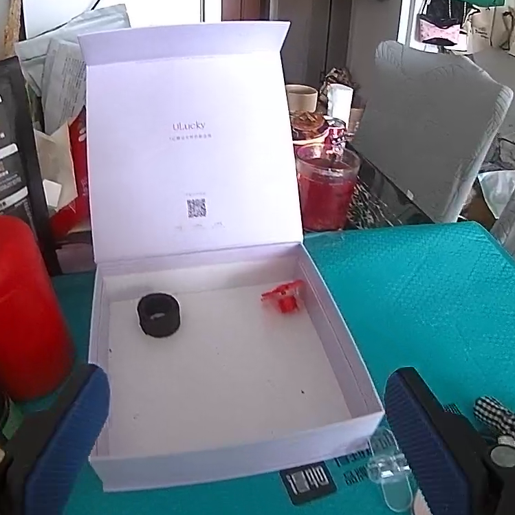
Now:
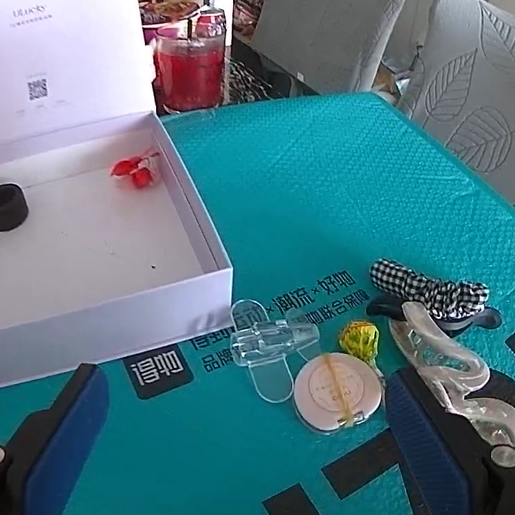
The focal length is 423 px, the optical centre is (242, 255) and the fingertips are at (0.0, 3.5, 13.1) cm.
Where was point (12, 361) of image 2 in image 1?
[188, 471]
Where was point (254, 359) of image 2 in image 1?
[387, 478]
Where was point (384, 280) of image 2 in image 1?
[485, 415]
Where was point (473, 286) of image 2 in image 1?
out of view
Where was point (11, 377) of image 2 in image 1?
[177, 480]
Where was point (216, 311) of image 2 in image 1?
[360, 439]
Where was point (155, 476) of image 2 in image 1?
out of view
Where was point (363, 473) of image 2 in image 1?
out of view
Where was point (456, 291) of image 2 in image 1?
out of view
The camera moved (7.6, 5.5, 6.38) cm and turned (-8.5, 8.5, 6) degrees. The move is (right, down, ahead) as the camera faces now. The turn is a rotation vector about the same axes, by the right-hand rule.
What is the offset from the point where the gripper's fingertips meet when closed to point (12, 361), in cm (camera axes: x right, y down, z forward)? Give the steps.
Same point in image 1: (188, 471)
Lens distortion: too large to triangulate
Depth by eye ≈ 23.0 cm
Right of the camera ≈ -14.4 cm
Down from the camera ≈ 6.6 cm
From the fingertips = (right, down, depth) - fingertips = (-14.4, 6.6, 23.0) - (0.0, 3.5, 13.1) = (-14.4, 3.1, 9.9) cm
If I closed now, would that point be between the fingertips? no
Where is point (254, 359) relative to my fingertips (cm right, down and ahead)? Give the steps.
Same point in image 1: (387, 478)
Lens distortion: too large to triangulate
Depth by eye ≈ 25.7 cm
Right of the camera = (x - centre x) × depth / focal length = (254 - 242) × 25.7 / 423 = 0.7 cm
Down from the camera = (y - centre y) × depth / focal length = (359 - 255) × 25.7 / 423 = 6.3 cm
From the fingertips = (right, down, depth) - fingertips = (0.7, 6.3, 25.7) - (0.0, 3.5, 13.1) = (0.7, 2.8, 12.6) cm
If I closed now, would that point be between the fingertips? no
